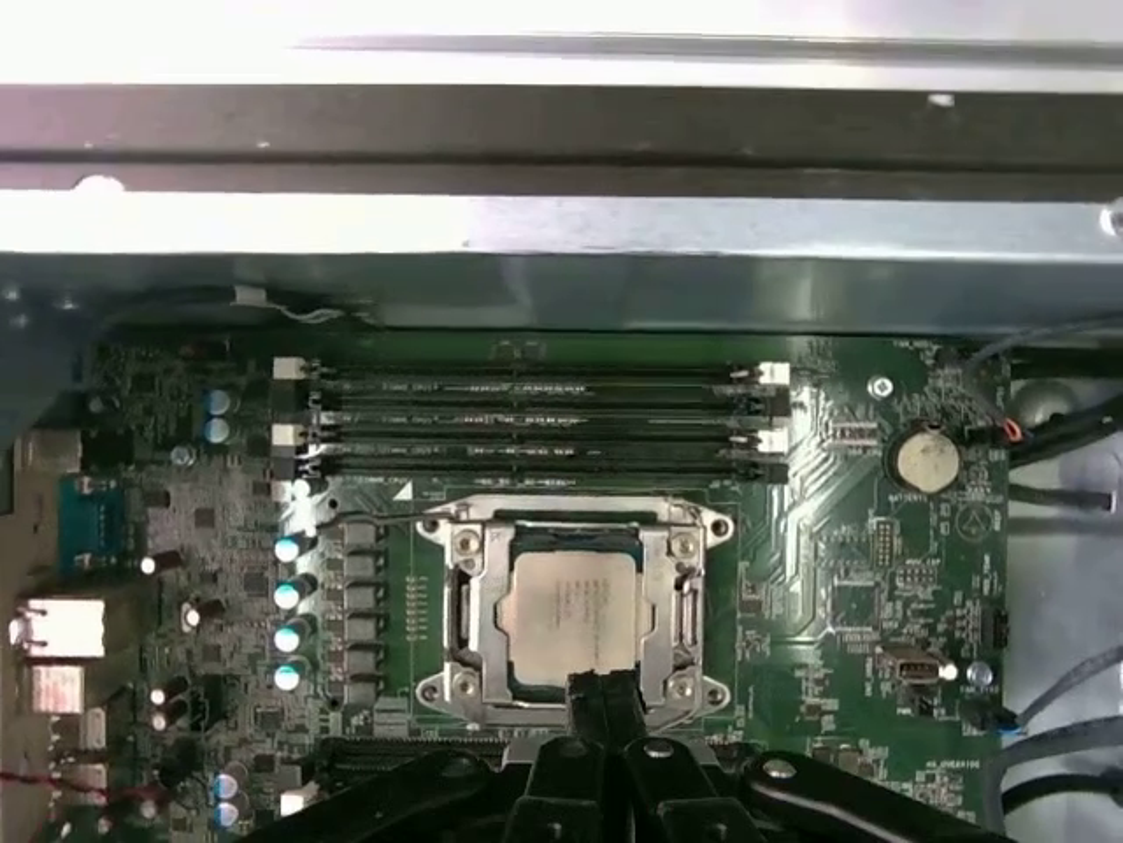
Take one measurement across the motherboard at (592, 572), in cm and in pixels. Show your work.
Actual size: about 30.1 cm
Edge pixels: (48, 590), (1004, 560)
Size in pixels = sqrt((1004 - 48)^2 + (590 - 560)^2) = 956 px
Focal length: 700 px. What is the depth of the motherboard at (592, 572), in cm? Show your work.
Depth = focal length * actual size / size in pixels = 700 * 30.1 / 956 = 22.0 cm
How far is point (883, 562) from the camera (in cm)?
22.8
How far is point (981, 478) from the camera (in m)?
0.228
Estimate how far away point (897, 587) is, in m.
0.228
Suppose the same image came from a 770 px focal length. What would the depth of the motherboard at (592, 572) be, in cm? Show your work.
Depth = focal length * actual size / size in pixels = 770 * 30.1 / 956 = 24.2 cm
